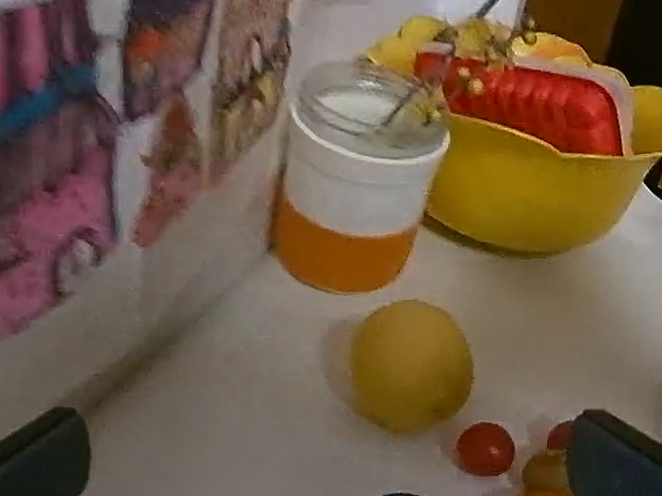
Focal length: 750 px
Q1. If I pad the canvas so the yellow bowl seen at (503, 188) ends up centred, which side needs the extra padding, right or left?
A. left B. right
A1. B

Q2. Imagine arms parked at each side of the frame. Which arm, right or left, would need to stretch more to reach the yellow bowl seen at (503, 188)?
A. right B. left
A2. B

